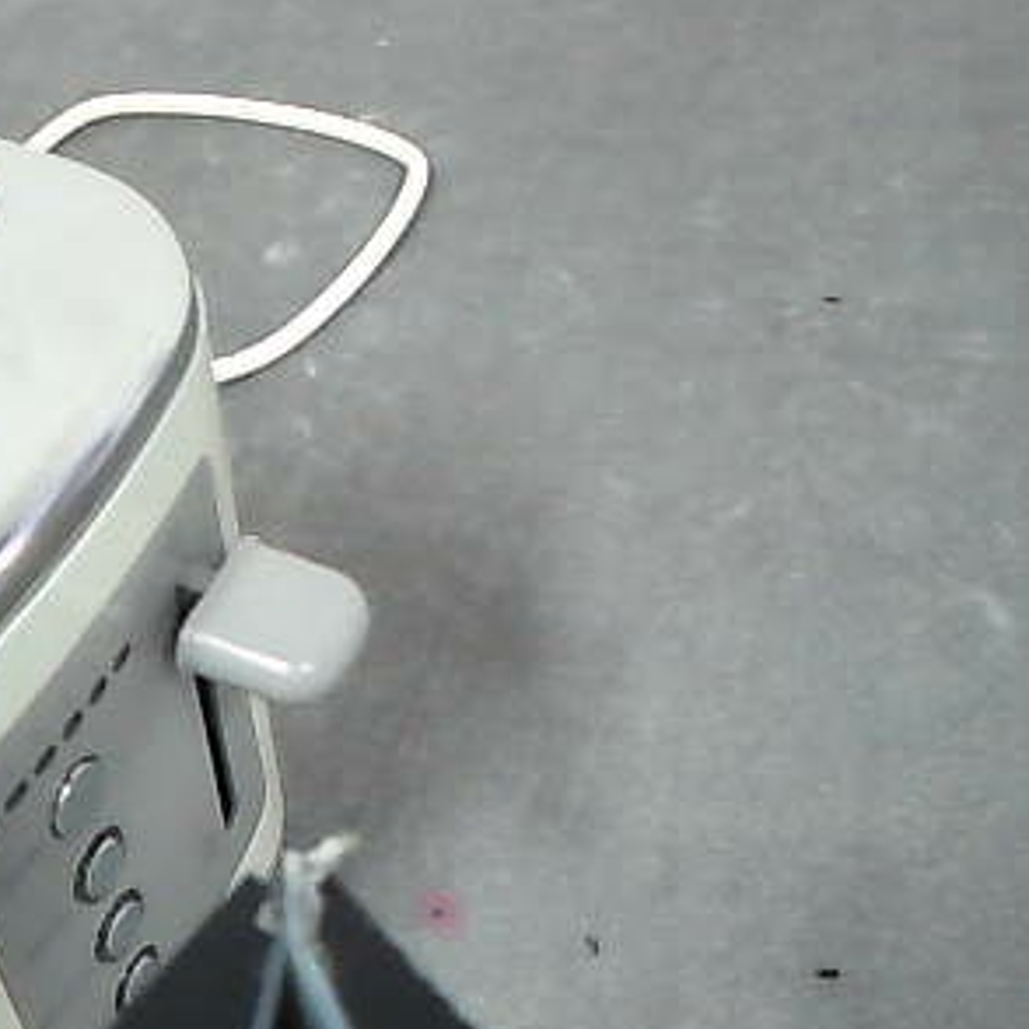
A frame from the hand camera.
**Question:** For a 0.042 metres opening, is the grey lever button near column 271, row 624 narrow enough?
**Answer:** yep

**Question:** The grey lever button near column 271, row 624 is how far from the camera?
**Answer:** approx. 27.6 centimetres

